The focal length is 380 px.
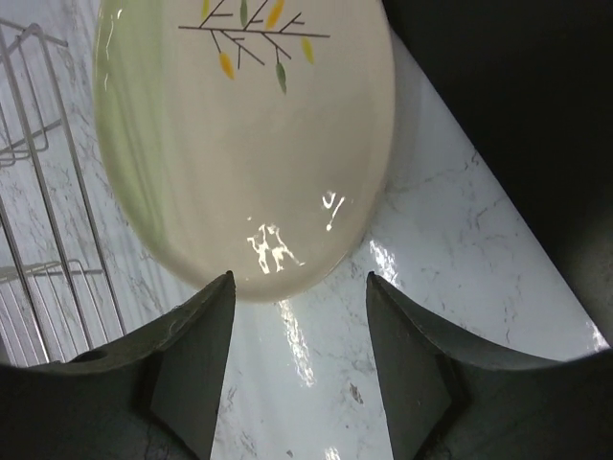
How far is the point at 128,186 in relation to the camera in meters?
0.269

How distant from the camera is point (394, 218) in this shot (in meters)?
0.174

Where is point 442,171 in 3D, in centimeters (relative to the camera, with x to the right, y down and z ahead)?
(5.8, -2.5, 15.8)

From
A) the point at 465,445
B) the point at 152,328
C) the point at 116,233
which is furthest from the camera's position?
the point at 116,233

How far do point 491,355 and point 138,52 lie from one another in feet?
0.849

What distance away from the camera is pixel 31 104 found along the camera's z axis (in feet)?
1.056

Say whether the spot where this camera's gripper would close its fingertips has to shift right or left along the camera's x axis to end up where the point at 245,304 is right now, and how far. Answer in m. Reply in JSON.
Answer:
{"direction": "left", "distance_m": 0.035}

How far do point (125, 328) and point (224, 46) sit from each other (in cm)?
24.9

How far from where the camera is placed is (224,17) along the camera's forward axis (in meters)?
0.197

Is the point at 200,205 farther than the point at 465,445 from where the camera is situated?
Yes

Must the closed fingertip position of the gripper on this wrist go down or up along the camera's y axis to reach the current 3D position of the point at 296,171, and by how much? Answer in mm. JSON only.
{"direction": "up", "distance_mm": 52}

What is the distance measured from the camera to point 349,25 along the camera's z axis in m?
0.164

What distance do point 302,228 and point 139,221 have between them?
13.3 centimetres

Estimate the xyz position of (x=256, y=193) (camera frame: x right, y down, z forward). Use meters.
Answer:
(-0.027, -0.021, 0.212)

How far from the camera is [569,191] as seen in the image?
13.2 centimetres

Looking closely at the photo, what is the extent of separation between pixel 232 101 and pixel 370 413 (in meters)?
0.190

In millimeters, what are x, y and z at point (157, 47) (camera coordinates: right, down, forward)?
(-90, -112, 227)

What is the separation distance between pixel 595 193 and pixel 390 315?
8.8 centimetres

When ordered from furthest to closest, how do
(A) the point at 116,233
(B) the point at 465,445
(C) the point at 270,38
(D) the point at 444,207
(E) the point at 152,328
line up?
(A) the point at 116,233 > (C) the point at 270,38 > (D) the point at 444,207 > (E) the point at 152,328 > (B) the point at 465,445

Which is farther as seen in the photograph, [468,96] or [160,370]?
[468,96]

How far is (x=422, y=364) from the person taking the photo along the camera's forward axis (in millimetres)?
79

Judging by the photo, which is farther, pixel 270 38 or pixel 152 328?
pixel 270 38

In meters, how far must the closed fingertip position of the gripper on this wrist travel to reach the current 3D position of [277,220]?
0.067

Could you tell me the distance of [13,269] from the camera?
1.398 ft

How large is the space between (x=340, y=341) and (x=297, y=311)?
30 mm

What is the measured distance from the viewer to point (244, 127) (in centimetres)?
20.6

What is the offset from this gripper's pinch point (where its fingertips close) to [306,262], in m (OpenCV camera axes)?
(0.003, -0.004, 0.055)
